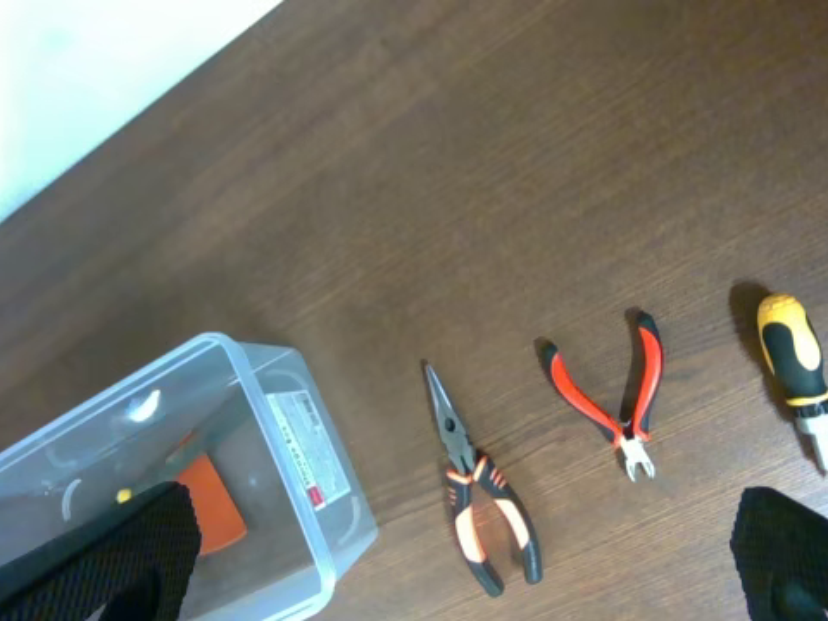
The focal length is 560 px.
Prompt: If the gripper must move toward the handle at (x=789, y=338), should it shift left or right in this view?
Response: Right

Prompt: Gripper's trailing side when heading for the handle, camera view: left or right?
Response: Left

